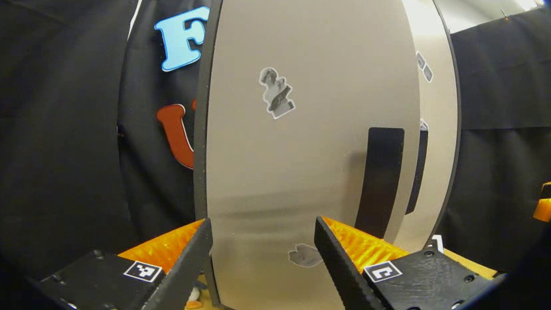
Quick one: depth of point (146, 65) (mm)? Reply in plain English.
From the viewpoint of this photo, point (146, 65) is 737 mm away.
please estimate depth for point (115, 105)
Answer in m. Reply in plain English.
The camera is separated from point (115, 105) by 0.671 m.
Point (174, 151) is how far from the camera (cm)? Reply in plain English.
From the viewpoint of this photo, point (174, 151) is 86.8 cm away.
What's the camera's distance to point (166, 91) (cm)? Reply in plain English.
Looking through the camera, point (166, 91) is about 79.8 cm away.
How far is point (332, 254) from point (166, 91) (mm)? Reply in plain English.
The distance from point (332, 254) to point (166, 91) is 923 mm.
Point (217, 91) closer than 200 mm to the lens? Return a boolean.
false
